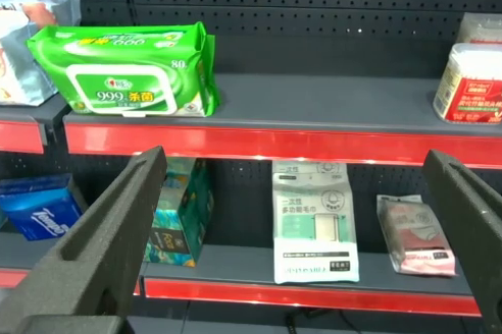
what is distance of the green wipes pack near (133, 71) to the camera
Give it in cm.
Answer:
37.0 centimetres.
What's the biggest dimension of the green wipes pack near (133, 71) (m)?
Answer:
0.186 metres.
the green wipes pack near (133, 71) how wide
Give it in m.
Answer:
0.105 metres.
